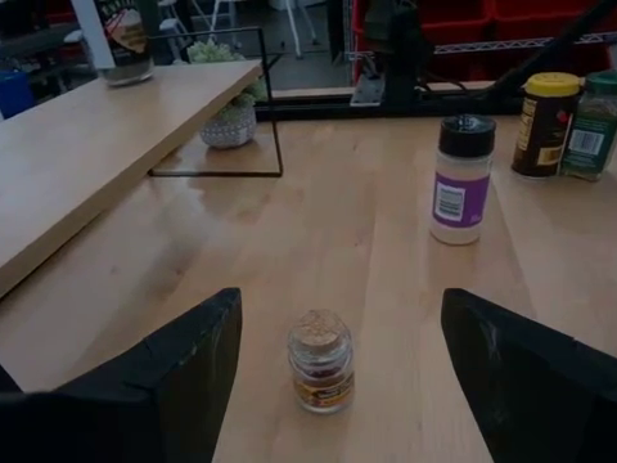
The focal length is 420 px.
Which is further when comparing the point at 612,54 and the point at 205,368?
the point at 612,54

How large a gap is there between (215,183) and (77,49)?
141.91 inches

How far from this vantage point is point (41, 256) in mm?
198

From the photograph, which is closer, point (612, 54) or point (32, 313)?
point (32, 313)

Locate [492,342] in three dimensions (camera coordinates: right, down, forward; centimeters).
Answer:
(3.7, 2.2, 8.3)

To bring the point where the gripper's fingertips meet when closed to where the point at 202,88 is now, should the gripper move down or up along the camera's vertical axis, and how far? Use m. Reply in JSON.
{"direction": "up", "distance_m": 0.157}

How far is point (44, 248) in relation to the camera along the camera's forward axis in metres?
0.199

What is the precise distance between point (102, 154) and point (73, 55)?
3894 millimetres

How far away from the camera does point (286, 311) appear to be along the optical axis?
34.1 centimetres

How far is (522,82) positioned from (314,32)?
4.365 metres

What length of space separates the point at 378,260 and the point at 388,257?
0.010 m

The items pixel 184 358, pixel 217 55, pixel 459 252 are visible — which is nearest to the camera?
pixel 184 358

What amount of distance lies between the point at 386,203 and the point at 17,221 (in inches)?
13.60

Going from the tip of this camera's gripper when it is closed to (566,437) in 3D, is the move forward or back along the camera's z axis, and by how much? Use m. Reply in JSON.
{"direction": "back", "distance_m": 0.046}

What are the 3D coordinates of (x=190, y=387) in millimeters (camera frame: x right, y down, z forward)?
(-20, 27, 71)

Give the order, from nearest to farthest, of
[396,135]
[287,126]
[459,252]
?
[459,252] → [396,135] → [287,126]

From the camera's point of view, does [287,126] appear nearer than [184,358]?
No

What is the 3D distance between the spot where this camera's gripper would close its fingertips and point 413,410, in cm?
18.4

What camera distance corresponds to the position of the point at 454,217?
0.374 metres

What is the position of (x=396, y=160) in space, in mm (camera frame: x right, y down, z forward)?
(115, -93, 547)

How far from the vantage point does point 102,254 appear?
0.436 m

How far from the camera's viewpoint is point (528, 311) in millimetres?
315

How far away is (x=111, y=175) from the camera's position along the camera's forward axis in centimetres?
24.9

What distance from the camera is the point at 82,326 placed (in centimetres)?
35.0

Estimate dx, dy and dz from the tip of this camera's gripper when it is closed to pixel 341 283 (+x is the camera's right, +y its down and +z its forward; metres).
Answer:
(0.019, 0.025, 0.254)

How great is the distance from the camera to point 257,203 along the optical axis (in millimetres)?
491

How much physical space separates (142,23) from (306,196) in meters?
0.247
